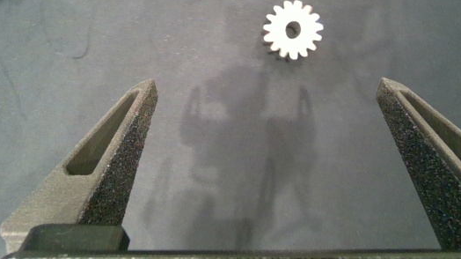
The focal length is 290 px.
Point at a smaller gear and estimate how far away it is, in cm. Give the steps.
Location: (294, 18)
Edge pixels: (287, 54), (300, 1)
Span in the image = sqrt((300 - 287)**2 + (54 - 1)**2) = 55 px
True span ~ 4.6 cm
Depth = focal length * true span / span in the image = 290 * 4.6 / 55 = 24.3 cm
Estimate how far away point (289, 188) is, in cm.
29.3
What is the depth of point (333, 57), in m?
0.28
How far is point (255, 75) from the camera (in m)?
0.28
